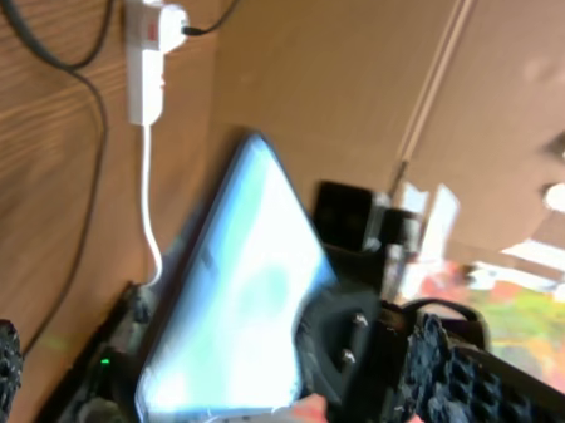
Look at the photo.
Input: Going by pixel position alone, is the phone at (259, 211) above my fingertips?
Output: yes
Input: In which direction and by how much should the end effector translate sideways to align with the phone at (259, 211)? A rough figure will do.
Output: right 12 mm
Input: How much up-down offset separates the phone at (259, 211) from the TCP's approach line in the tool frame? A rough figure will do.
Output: up 17 mm
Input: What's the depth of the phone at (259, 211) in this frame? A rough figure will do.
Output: 118 mm
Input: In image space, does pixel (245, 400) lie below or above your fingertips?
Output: below
